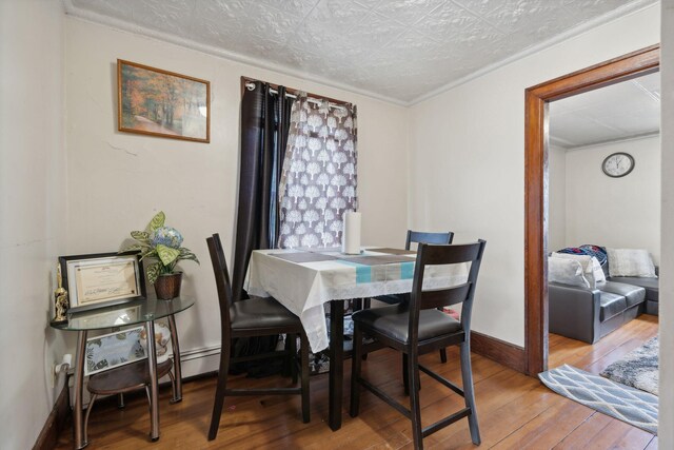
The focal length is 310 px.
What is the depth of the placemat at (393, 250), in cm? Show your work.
Edges: (366, 248), (415, 253)
Real size ≈ 34.6 cm
Size in pixels = sqrt((415 - 366)^2 + (253 - 248)^2) = 49 px
Depth = focal length * real size / size in pixels = 310 * 34.6 / 49 = 218.9 cm
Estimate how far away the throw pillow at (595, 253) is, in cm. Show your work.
Edges: (583, 244), (606, 264)
Real size ≈ 40.4 cm
Size in pixels = sqrt((606 - 583)^2 + (264 - 244)^2) = 30 px
Depth = focal length * real size / size in pixels = 310 * 40.4 / 30 = 417.5 cm
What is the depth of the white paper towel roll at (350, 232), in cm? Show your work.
Edges: (352, 210), (351, 254)
Real size ≈ 27.4 cm
Size in pixels = sqrt((352 - 351)^2 + (254 - 210)^2) = 44 px
Depth = focal length * real size / size in pixels = 310 * 27.4 / 44 = 193.0 cm
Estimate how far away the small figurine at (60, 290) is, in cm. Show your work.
Edges: (59, 263), (58, 323)
Real size ≈ 28.5 cm
Size in pixels = sqrt((59 - 58)^2 + (323 - 263)^2) = 60 px
Depth = focal length * real size / size in pixels = 310 * 28.5 / 60 = 147.2 cm
